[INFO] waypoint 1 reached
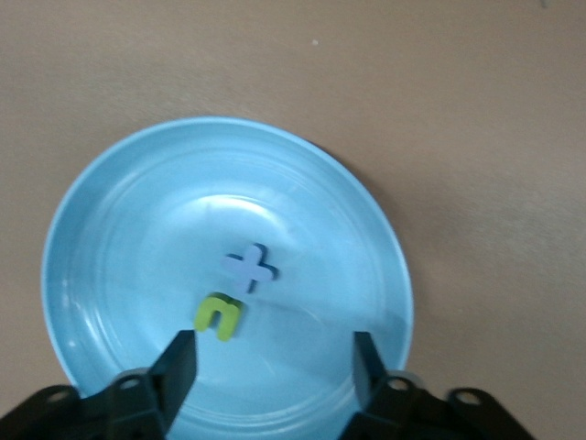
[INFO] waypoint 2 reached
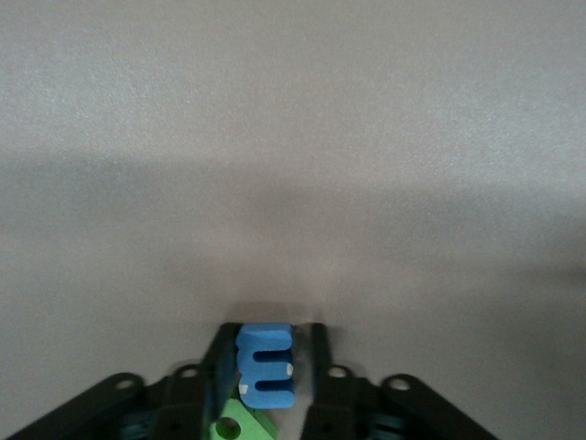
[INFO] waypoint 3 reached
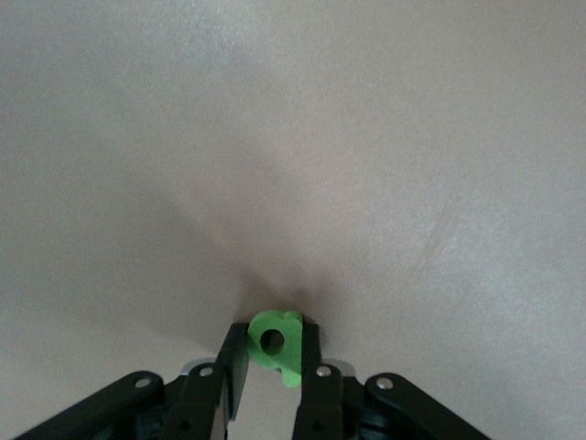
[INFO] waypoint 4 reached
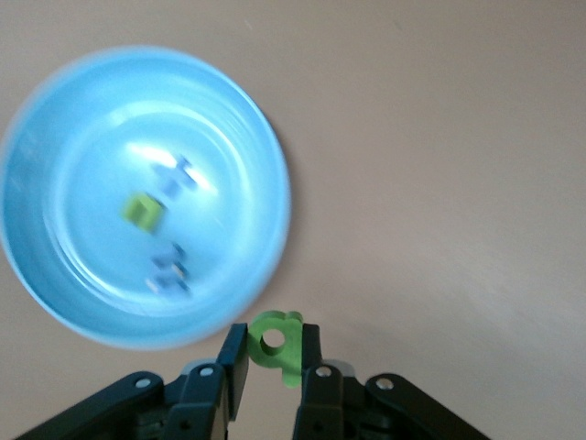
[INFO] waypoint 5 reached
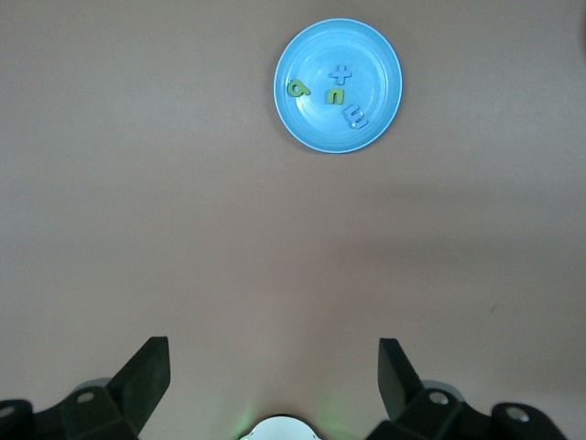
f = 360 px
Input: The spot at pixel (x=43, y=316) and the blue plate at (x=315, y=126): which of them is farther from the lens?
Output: spot at pixel (x=43, y=316)
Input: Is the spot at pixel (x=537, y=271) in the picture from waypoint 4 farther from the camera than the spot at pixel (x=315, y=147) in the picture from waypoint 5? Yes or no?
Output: no
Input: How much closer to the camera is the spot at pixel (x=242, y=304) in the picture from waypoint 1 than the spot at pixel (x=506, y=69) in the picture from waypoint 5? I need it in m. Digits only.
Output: 0.352
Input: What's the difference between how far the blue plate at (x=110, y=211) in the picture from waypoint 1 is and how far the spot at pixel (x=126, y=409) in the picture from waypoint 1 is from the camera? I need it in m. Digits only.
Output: 0.100
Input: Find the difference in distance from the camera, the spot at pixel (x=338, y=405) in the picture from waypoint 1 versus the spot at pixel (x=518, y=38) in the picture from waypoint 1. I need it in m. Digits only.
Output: 0.028
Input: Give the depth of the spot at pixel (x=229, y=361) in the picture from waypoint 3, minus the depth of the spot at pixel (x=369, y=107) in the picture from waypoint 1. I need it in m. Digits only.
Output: -0.056
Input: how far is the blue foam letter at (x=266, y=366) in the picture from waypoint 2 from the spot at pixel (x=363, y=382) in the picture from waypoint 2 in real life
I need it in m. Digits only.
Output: 0.044
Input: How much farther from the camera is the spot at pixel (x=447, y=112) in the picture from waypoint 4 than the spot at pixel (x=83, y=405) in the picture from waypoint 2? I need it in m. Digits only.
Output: 0.156
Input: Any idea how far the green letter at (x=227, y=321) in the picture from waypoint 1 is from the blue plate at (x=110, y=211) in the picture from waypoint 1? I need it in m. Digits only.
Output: 0.089
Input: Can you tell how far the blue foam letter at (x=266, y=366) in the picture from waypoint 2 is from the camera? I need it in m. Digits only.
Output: 0.146
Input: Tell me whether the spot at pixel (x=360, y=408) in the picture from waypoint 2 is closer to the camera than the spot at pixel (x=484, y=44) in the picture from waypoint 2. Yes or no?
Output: yes
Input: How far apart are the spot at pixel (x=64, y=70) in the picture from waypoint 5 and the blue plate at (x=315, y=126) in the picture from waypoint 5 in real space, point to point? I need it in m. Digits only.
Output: 0.428
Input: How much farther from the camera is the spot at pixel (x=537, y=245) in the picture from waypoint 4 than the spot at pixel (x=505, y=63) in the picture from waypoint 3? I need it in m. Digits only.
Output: 0.118
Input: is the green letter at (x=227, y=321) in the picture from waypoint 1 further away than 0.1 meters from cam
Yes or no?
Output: yes
